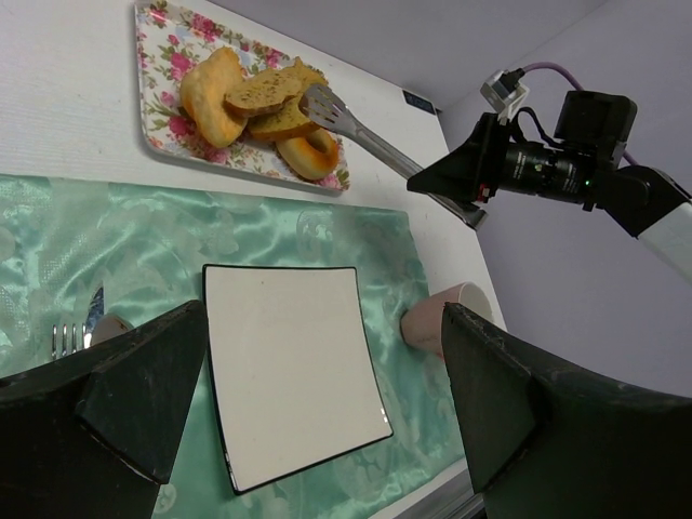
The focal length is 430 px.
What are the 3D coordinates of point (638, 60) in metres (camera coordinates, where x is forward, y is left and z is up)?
(0.729, -0.522, 0.354)

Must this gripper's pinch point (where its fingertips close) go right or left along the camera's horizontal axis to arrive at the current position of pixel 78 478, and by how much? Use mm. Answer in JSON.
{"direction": "left", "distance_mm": 41}

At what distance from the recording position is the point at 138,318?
38.0 centimetres

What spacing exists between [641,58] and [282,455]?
852 mm

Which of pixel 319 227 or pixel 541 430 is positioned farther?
pixel 319 227

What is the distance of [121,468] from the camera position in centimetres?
8.9

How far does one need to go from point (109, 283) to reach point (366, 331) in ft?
0.997

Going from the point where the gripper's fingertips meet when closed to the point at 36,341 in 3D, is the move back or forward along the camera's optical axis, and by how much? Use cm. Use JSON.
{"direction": "forward", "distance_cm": 17.3}

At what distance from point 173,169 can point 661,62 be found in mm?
800

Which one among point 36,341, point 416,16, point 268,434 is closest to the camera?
point 36,341

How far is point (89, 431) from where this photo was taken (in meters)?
0.078

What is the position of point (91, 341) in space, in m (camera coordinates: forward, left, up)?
(0.347, 0.203, -0.064)

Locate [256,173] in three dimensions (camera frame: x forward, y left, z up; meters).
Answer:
(0.519, 0.099, 0.110)

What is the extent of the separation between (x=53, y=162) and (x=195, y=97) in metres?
0.150

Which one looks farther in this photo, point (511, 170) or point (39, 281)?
point (511, 170)

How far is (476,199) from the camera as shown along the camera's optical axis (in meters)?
0.483

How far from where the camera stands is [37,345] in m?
0.323

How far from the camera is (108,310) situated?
1.198ft

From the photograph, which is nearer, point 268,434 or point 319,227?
point 268,434

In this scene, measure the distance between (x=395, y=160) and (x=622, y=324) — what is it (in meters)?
0.547

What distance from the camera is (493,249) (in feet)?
3.001

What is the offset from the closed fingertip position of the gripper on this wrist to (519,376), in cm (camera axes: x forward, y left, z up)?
(-6.3, -4.3, -0.7)

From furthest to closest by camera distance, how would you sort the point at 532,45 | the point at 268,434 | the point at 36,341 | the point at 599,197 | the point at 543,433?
the point at 532,45 → the point at 599,197 → the point at 268,434 → the point at 36,341 → the point at 543,433

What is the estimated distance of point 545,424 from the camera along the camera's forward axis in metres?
0.077

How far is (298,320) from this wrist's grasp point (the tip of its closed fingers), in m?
0.340

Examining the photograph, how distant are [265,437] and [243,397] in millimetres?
44

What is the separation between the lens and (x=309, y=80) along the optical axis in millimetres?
522
